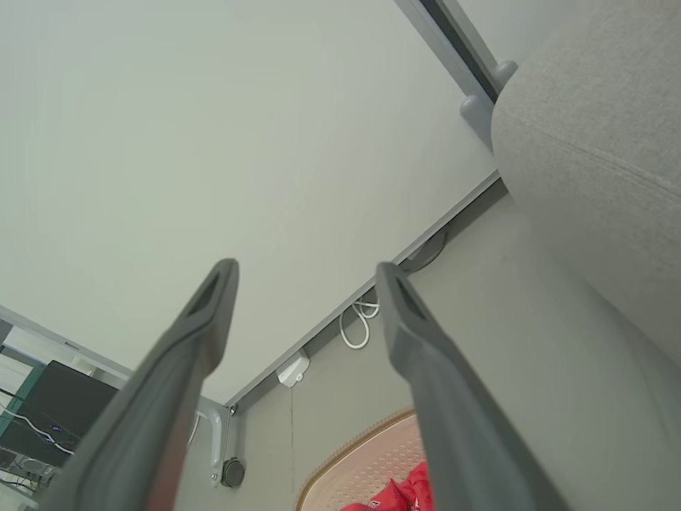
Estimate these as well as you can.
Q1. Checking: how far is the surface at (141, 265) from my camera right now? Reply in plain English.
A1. Estimated at 0.678 m.

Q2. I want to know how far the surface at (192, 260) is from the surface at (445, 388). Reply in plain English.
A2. ~0.707 m

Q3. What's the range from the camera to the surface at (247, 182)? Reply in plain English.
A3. Roughly 0.634 m.

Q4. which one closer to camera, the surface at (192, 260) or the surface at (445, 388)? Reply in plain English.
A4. It looks like the surface at (445, 388) is nearer.

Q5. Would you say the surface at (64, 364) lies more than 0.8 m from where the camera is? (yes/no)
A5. yes

